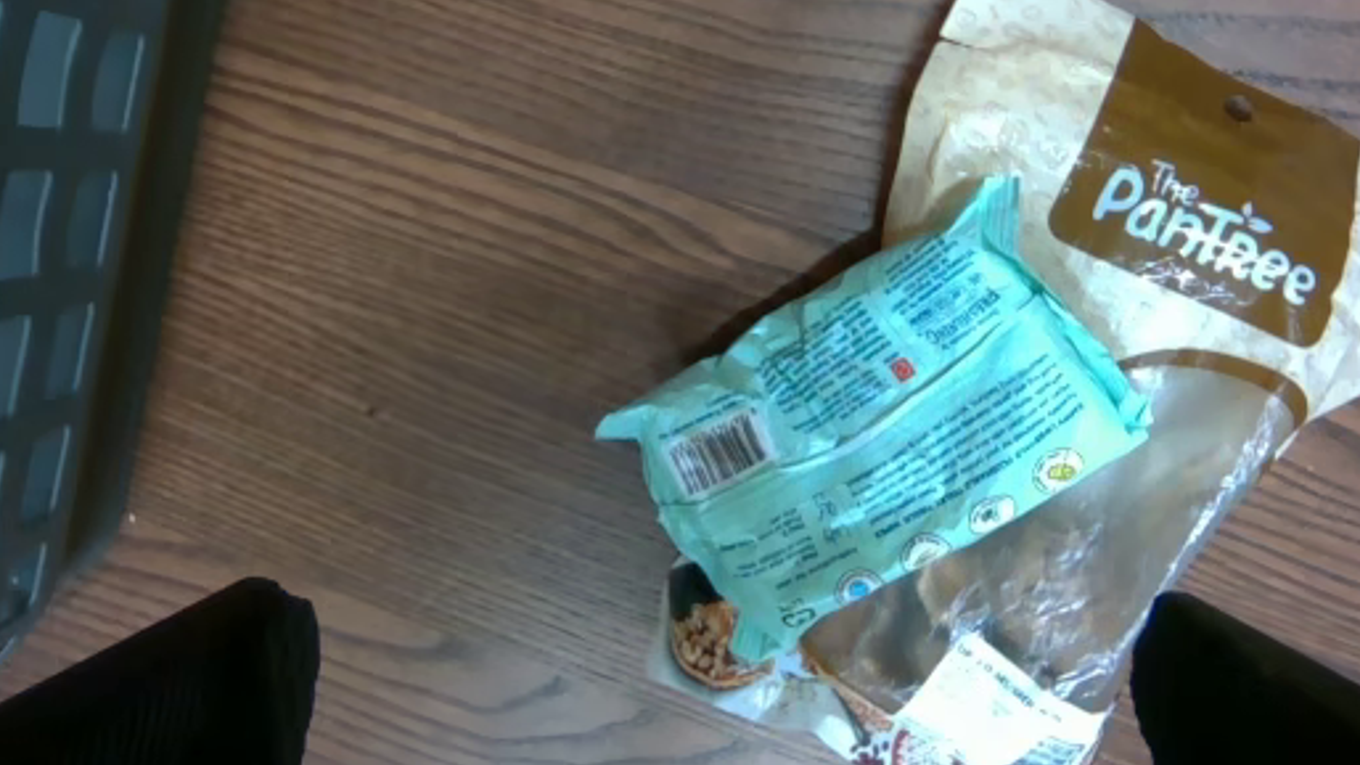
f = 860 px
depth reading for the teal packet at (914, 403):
21.5 centimetres.
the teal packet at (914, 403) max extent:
11.3 centimetres.
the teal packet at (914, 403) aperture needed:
7.2 centimetres.
